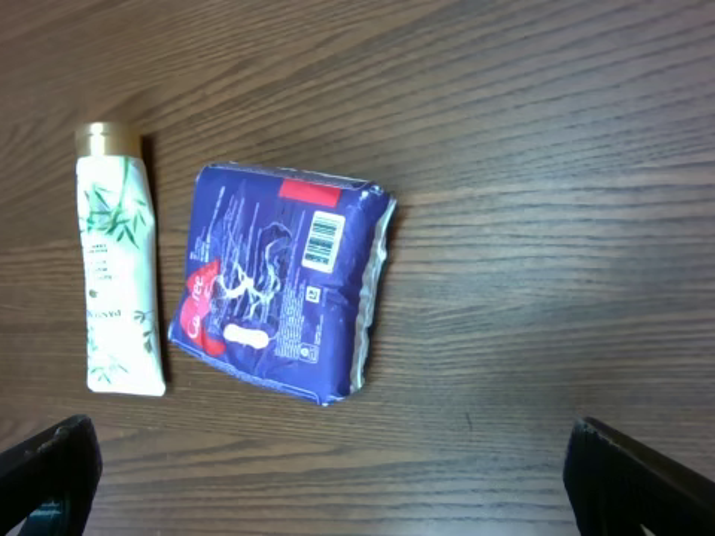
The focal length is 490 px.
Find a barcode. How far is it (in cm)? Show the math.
Location: (325, 233)
Opposite edges: (317, 269), (330, 213)
Size in the image = √((330 - 317)² + (269 - 213)²) = 57 px
Actual size ≈ 3.2 cm
Distance from the camera = focal length × actual size / size in the image = 490 × 3.2 / 57 = 27.5 cm
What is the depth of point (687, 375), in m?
0.25
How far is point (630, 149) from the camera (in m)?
0.27
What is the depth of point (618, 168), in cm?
26.8
